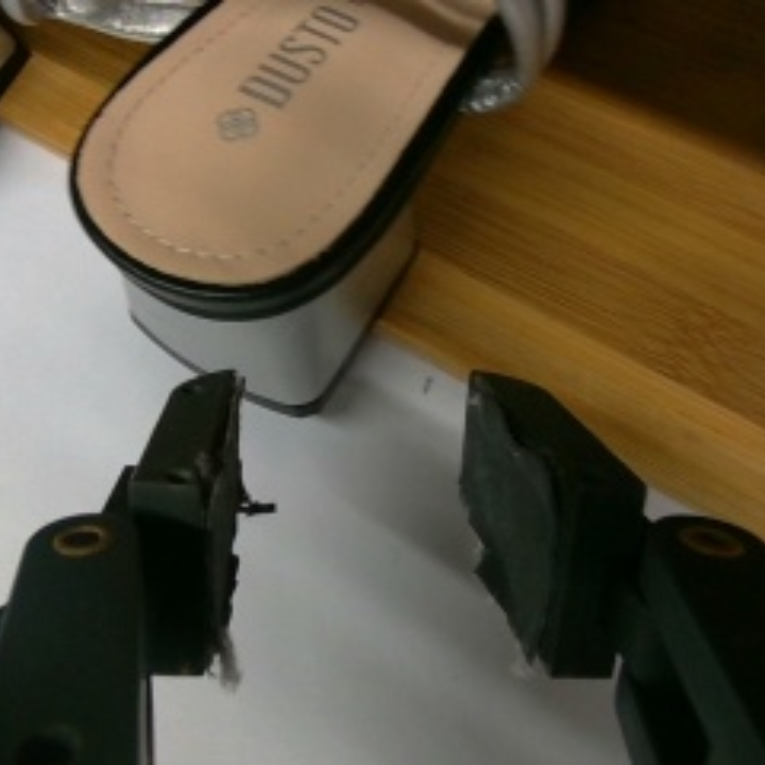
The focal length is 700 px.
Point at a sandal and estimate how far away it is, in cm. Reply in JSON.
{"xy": [256, 148], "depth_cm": 11.6}
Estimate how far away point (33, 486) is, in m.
0.165
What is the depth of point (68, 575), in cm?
6.3
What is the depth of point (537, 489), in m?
0.078
